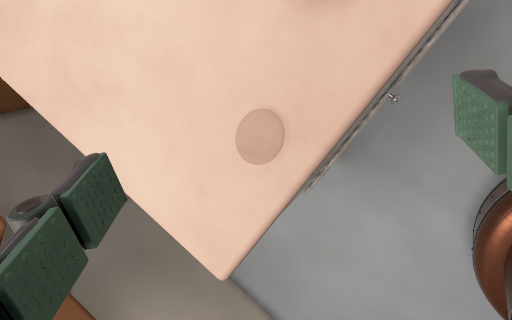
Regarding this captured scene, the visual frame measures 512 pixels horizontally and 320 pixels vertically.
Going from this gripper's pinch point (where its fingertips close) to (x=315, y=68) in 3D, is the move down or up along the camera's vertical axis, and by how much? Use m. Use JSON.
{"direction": "up", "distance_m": 0.122}

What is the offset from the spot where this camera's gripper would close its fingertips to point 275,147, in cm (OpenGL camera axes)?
(2.3, 1.3, -49.2)

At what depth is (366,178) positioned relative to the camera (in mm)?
1395

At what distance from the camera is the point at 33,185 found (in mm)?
1627

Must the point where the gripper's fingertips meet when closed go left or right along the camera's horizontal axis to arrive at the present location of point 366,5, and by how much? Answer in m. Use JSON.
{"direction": "right", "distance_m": 0.134}

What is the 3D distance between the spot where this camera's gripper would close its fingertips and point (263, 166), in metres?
0.515

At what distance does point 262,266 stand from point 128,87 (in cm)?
111.9

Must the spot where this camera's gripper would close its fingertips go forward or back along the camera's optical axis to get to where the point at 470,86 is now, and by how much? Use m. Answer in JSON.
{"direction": "back", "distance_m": 0.029}

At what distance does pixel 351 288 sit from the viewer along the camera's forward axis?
1.547 meters

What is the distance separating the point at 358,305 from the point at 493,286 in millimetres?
538

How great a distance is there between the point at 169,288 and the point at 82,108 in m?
0.969

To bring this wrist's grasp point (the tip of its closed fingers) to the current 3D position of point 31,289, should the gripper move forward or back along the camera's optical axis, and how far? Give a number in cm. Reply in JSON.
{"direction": "back", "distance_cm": 4.7}

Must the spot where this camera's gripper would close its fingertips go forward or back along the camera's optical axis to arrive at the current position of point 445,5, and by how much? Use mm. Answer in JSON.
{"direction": "forward", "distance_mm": 342}

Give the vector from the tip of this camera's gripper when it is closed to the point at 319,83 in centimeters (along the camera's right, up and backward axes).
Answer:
(8.3, 10.2, -43.3)

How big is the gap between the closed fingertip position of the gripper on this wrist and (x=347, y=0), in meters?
0.446

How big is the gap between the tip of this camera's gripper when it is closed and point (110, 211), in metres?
0.071

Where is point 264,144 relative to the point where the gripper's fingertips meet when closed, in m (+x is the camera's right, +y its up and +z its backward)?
(0.006, 0.018, -0.499)

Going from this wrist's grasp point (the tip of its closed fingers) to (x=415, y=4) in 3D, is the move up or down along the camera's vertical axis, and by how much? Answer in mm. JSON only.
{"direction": "up", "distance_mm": 183}

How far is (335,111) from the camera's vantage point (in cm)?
60.5

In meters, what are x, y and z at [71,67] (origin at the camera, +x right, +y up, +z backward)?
(-0.349, 0.175, -0.806)
